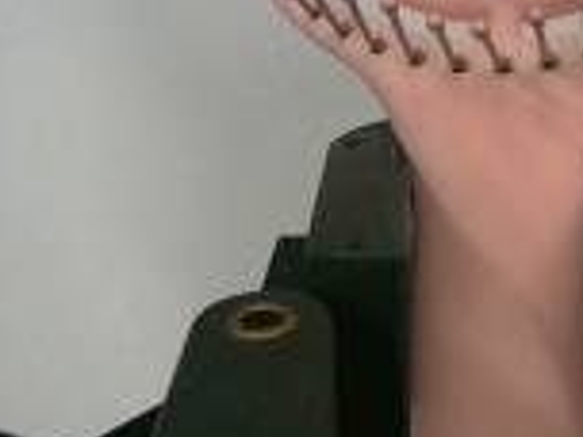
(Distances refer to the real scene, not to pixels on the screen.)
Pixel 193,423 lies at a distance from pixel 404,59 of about 46 millimeters.
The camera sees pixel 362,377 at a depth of 77 millimeters.
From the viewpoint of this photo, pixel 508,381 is 83 millimeters away.
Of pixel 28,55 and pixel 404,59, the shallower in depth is pixel 404,59.
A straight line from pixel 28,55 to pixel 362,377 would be 197 millimeters long.
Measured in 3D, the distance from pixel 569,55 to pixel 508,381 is 35 millimeters.
